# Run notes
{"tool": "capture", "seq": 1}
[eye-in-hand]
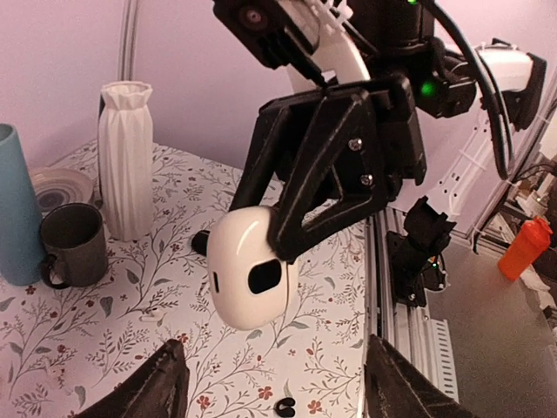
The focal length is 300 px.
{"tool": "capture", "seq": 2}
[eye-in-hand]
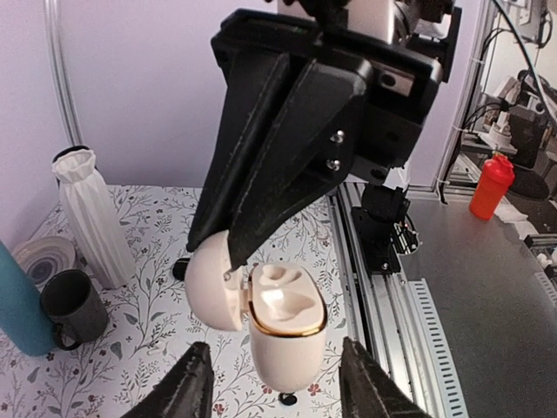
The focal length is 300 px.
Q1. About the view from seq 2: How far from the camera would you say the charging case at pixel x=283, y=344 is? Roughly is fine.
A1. 7 cm

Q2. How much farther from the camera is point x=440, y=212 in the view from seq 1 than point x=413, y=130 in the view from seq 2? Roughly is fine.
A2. 32 cm

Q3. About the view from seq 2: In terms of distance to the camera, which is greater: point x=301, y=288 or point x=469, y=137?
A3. point x=469, y=137

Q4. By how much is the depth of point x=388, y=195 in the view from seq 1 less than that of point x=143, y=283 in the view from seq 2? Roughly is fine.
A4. 33 cm

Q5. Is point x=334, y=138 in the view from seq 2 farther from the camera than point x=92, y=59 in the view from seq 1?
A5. no

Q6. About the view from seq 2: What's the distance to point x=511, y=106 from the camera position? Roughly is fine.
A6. 57 cm

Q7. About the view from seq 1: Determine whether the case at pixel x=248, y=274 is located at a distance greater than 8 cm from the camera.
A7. yes

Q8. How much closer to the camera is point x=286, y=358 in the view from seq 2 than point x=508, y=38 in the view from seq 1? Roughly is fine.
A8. 36 cm

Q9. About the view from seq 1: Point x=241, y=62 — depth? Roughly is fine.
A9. 62 cm

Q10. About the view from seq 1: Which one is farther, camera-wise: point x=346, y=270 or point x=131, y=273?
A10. point x=346, y=270

